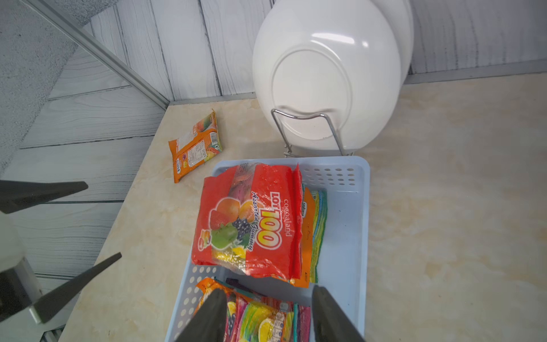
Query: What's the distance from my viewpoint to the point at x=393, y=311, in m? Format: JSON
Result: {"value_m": 0.239}
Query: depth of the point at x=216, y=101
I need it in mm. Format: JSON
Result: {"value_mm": 556}
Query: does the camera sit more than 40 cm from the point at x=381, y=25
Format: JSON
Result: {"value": false}
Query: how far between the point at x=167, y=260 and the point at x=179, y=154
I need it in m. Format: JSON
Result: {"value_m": 0.250}
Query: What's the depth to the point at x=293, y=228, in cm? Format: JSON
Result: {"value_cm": 22.4}
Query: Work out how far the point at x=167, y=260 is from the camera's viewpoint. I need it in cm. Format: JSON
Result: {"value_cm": 43.3}
